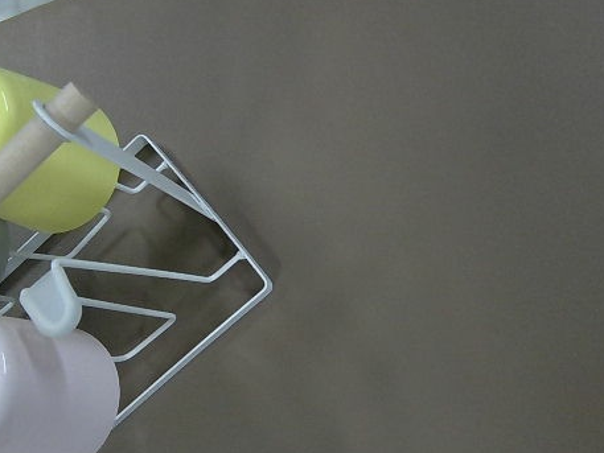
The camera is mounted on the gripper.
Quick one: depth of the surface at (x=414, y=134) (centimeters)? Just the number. 37.3
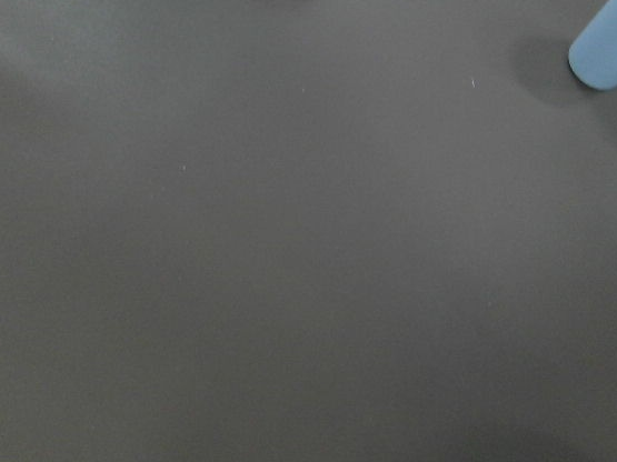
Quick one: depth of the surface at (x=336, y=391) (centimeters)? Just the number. 31.8
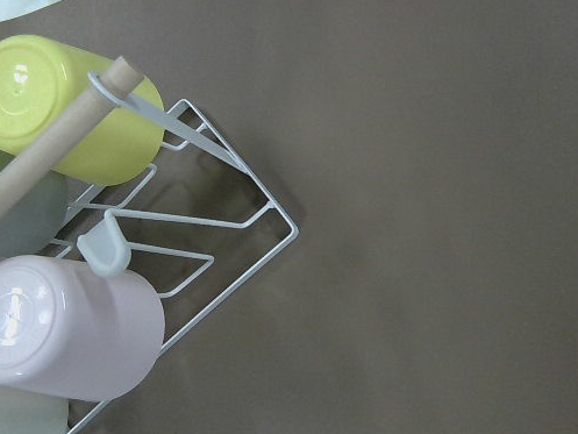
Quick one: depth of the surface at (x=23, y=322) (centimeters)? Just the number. 23.6
